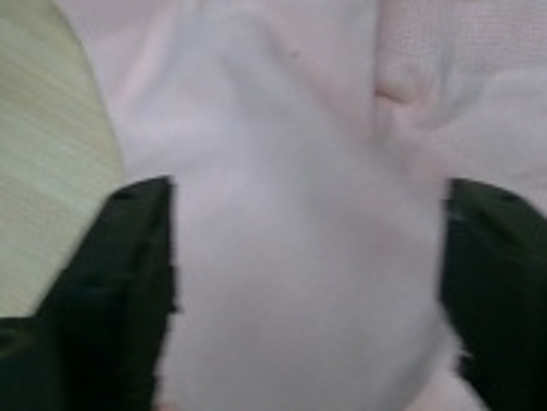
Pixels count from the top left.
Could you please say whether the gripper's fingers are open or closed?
The gripper's fingers are open, with a wide gap between them.
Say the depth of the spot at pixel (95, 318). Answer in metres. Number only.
0.071
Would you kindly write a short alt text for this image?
Blurry close-up of pale pink fabric between two dark gripper fingers, with a light wood-grain surface at the left.
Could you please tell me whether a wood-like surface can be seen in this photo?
Yes, at the left.
